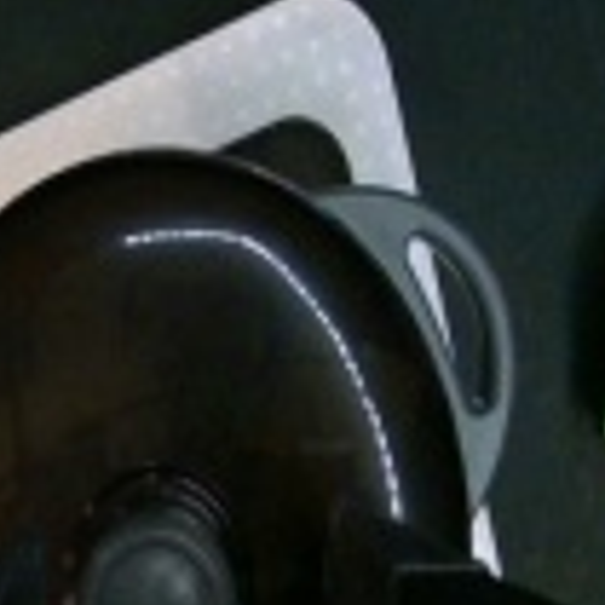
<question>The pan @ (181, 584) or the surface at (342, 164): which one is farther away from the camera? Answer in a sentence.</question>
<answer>My answer is the surface at (342, 164).</answer>
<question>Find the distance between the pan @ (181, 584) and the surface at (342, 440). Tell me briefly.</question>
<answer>Around 3.7cm.</answer>
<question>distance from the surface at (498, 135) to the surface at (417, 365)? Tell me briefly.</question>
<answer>Just about 11.5cm.</answer>
